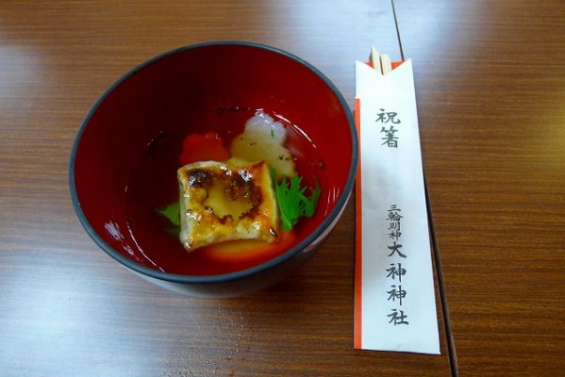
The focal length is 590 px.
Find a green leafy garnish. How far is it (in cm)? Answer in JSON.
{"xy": [294, 200], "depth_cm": 28.9}
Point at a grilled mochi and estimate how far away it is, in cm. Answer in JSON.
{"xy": [226, 204], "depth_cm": 28.6}
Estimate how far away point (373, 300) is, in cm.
27.1
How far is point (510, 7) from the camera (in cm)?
37.1
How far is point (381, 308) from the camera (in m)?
0.269
